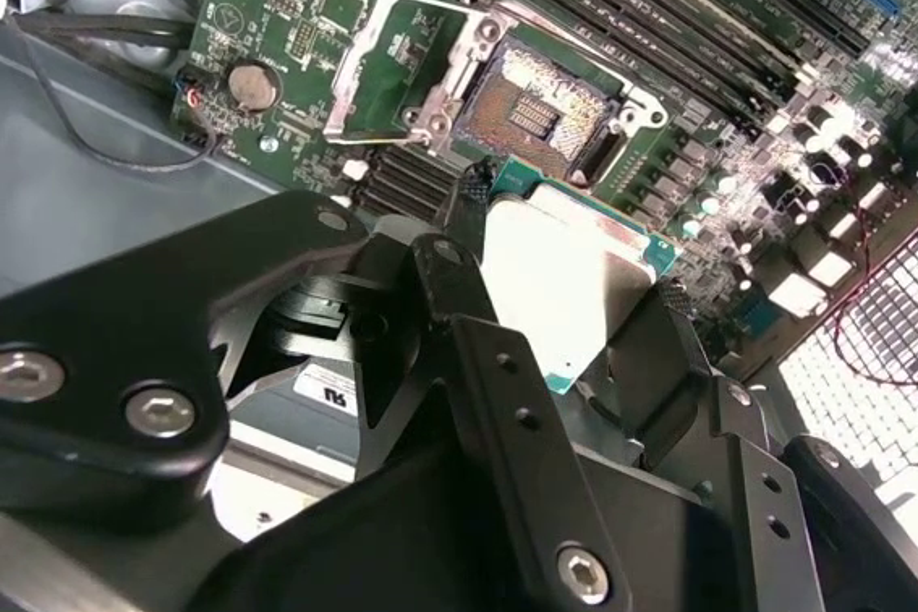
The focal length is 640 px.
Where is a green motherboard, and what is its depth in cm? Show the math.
Pixel: (659, 57)
Edge pixels: (177, 112), (904, 112)
Size in pixels = 904 − 177 = 727 px
Real size ≈ 32.7 cm
Depth = focal length × real size ÷ size in pixels = 640 × 32.7 ÷ 727 = 28.8 cm
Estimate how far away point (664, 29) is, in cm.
26.3
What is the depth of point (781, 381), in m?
0.312
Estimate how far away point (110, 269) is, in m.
0.076
